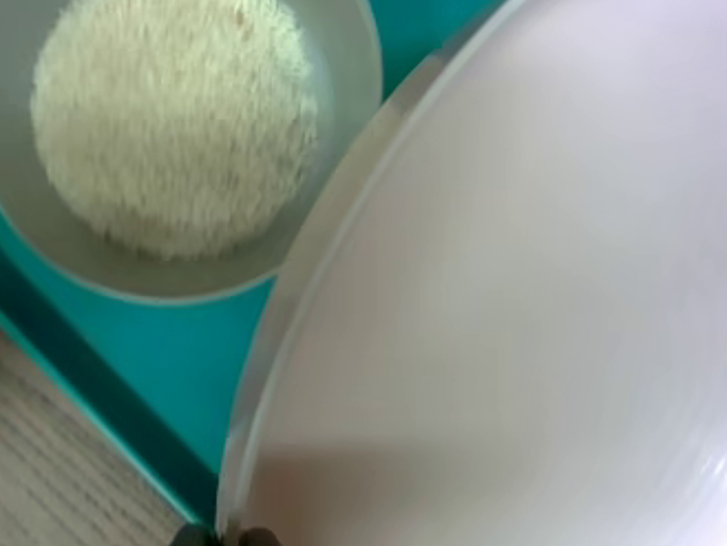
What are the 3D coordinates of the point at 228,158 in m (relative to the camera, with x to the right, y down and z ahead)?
(-0.045, -0.038, 0.236)

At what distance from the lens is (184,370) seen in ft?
0.83

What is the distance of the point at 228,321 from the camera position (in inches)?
9.91

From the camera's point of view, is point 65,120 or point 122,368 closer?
point 65,120

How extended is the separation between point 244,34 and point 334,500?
17.2 centimetres

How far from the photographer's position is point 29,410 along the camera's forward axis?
0.25 metres

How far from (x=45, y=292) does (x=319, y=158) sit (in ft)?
0.36

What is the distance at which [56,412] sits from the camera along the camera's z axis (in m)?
0.25

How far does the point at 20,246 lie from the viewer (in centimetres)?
24.5

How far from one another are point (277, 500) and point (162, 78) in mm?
171

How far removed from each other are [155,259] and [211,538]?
0.16 m

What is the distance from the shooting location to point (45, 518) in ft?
0.83

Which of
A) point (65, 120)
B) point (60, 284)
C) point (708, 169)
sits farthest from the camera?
point (60, 284)

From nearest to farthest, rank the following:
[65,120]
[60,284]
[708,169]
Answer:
[708,169]
[65,120]
[60,284]

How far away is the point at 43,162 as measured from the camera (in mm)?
225

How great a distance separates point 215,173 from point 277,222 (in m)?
0.03

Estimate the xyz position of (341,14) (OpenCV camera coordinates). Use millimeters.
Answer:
(-7, -74, 210)

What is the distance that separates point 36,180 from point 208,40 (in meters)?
0.07

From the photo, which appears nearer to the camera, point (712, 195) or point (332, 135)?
point (712, 195)

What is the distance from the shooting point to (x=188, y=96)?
0.761ft

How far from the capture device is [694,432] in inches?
6.27

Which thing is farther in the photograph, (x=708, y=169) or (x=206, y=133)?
(x=206, y=133)

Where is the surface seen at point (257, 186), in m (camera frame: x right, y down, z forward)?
(-0.036, -0.029, 0.238)
